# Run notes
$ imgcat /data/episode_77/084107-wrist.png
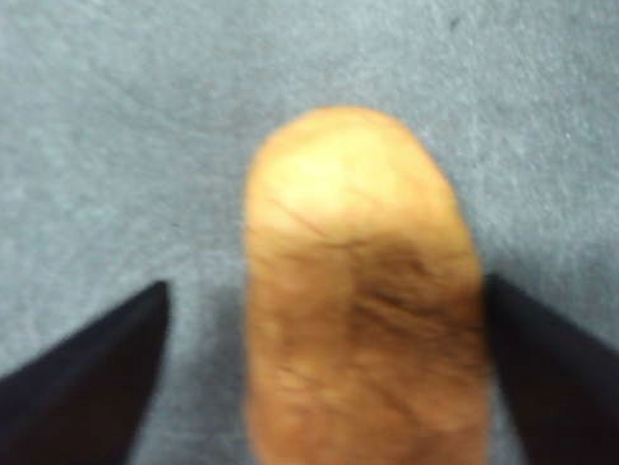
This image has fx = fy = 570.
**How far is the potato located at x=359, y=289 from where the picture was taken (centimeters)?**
About 11.2 cm.

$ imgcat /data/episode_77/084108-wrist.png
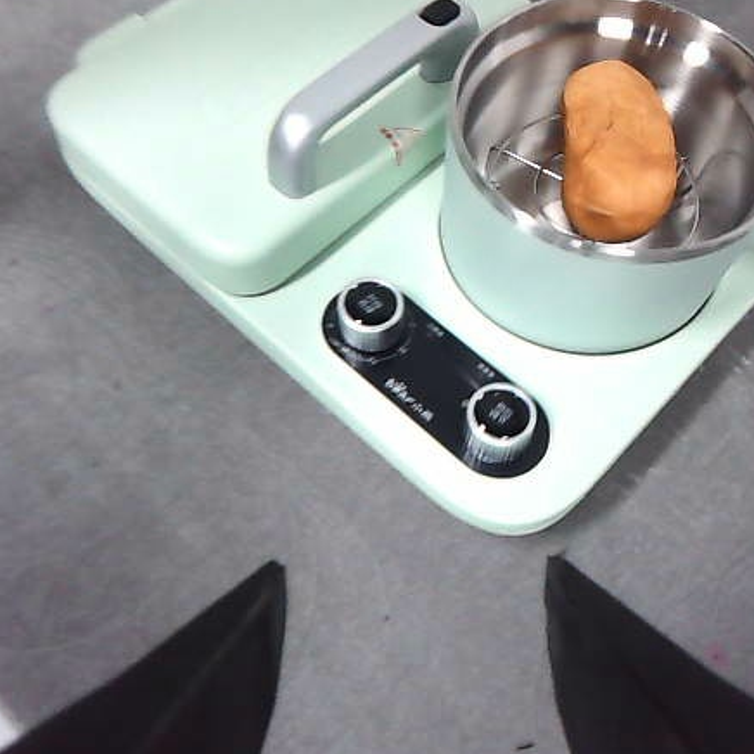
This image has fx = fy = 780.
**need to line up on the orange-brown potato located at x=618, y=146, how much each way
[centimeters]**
Right by 9.0 cm, then up by 5.1 cm.

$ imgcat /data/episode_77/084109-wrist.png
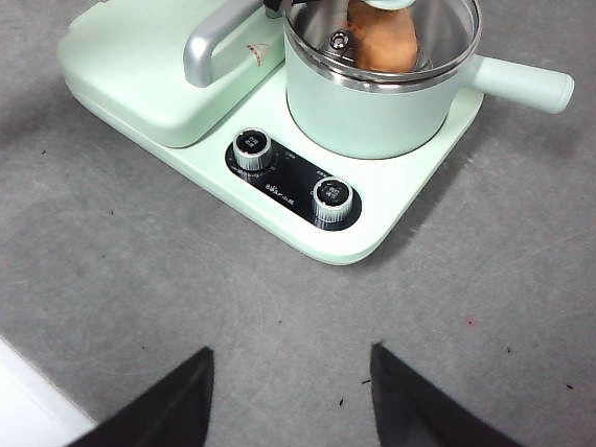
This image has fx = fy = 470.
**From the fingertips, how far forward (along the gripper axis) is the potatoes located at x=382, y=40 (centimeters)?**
About 29.9 cm.

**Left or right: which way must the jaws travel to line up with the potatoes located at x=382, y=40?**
Right.

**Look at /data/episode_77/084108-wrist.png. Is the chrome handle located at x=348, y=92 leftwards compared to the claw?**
Yes.

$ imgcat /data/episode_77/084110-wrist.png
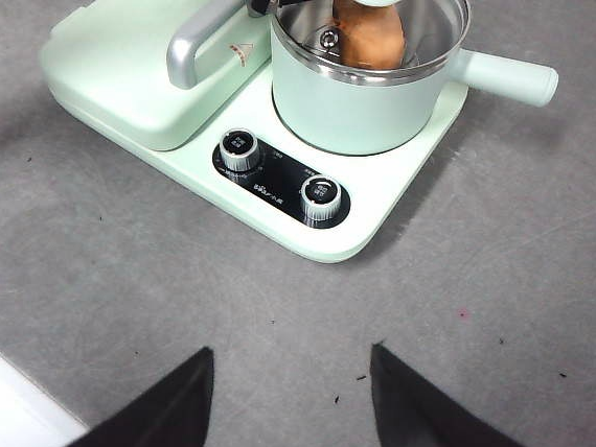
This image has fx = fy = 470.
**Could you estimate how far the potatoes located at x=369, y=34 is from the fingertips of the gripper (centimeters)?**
About 32.0 cm.

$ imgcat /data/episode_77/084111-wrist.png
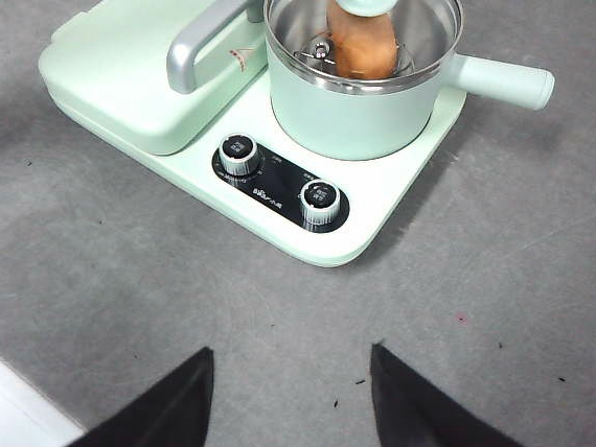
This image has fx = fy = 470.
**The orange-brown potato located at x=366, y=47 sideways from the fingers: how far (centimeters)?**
Right by 5.9 cm.

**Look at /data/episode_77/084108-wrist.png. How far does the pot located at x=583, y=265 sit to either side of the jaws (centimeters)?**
Right by 7.3 cm.

